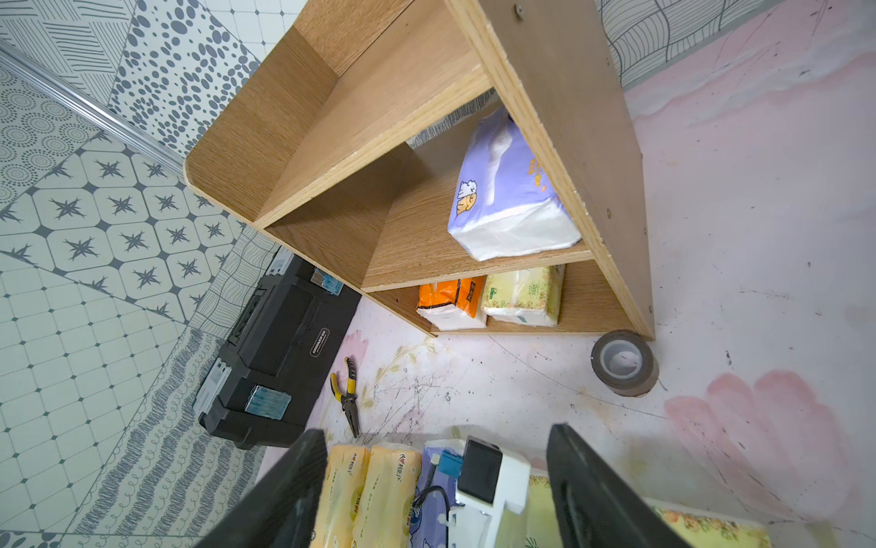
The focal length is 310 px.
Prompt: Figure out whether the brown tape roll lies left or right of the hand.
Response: From what I can see, right.

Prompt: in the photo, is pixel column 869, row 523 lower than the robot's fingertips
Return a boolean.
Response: True.

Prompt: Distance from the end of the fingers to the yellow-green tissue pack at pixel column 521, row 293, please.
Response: The fingertips are 30.8 cm from the yellow-green tissue pack at pixel column 521, row 293.

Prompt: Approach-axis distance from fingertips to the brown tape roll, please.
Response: It's 18.3 cm.

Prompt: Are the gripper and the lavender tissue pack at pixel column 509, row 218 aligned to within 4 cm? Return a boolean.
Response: false

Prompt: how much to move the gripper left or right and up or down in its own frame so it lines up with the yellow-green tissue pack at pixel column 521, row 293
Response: The sideways and vertical offset from the gripper's axis to the yellow-green tissue pack at pixel column 521, row 293 is 10.7 cm right and 10.9 cm down.

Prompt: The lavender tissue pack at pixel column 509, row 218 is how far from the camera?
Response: Around 22.2 cm.

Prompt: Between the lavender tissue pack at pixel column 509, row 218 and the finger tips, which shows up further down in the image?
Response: The finger tips are further down in the image.

